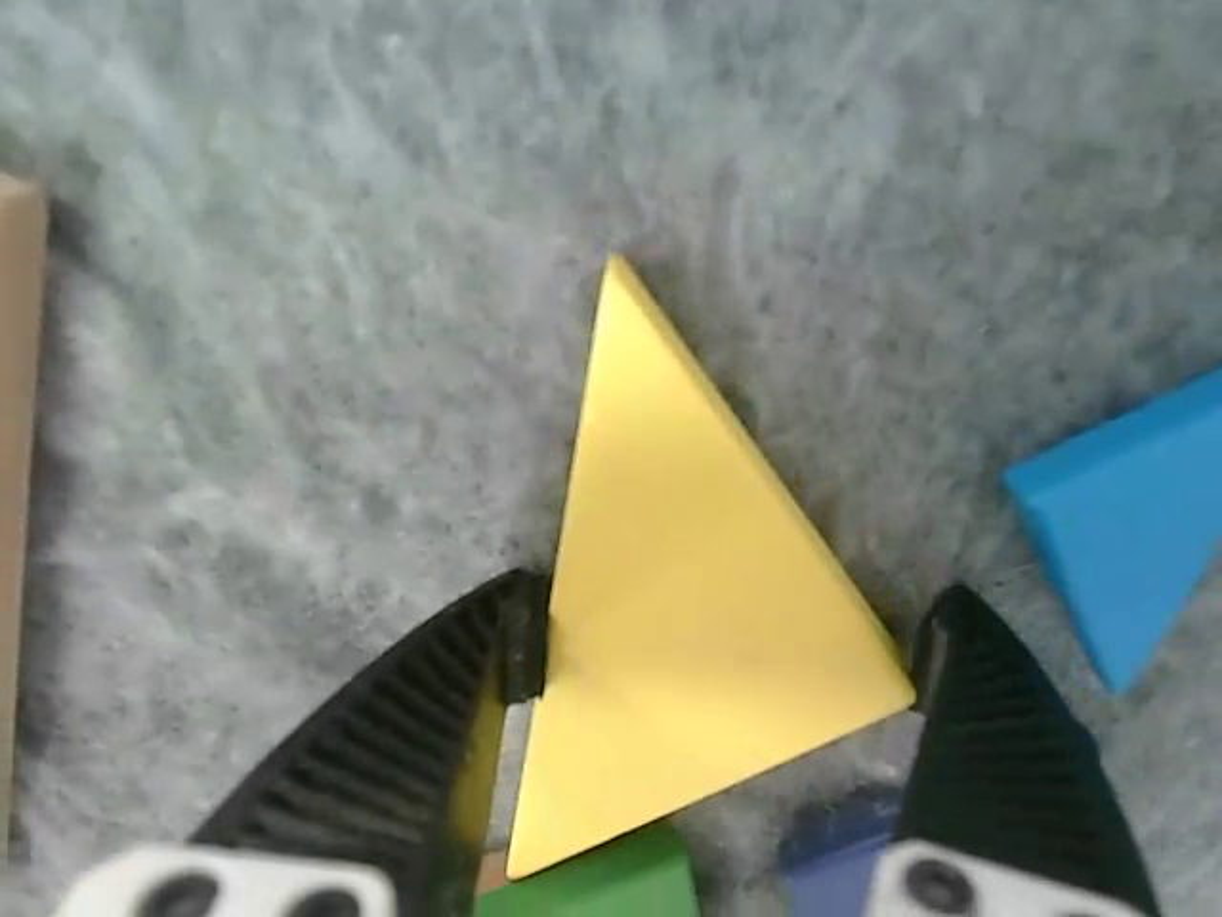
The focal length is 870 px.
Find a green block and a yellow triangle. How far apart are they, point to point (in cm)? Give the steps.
Green block: pixel (638, 877), depth ≈ 12.8 cm
Yellow triangle: pixel (718, 648), depth ≈ 11.1 cm
Offset in the image plane ≈ 3.9 cm
Depth offset = 12.8 - 11.1 = 1.7 cm
Straight-line distance = √(offset in the image plane² + depth offset²) = √(3.9² + 1.7²) = 4.3 cm
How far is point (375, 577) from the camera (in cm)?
11.6
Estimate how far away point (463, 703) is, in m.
0.094
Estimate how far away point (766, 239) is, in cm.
9.3
